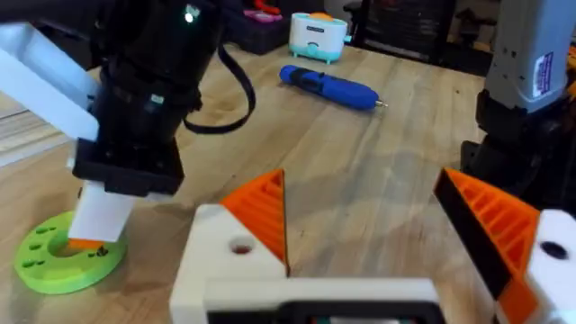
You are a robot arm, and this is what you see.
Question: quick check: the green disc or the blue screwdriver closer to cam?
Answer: the green disc

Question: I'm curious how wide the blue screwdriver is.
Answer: 0.041 m

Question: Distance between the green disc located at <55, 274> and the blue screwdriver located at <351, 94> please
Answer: 0.508 m

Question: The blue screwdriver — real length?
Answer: 0.219 m

